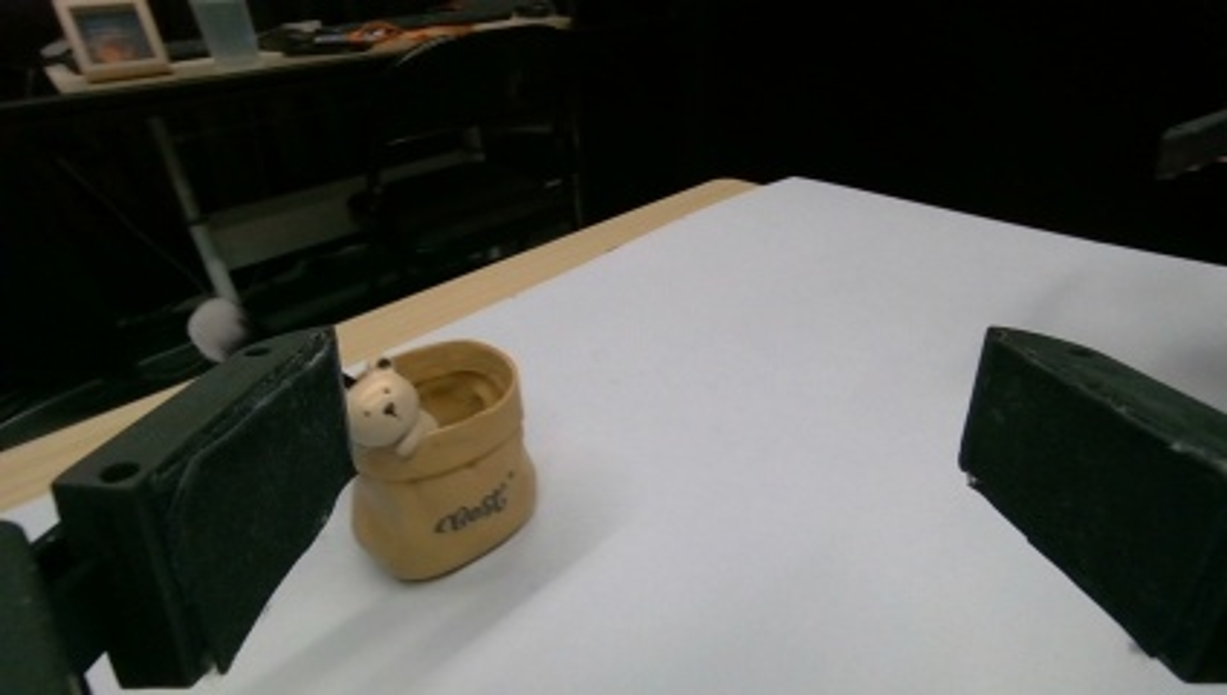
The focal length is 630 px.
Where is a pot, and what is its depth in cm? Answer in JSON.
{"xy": [438, 458], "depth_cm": 24.4}
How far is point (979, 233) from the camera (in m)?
0.570
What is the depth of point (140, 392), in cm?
153.1
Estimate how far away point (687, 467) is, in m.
0.329
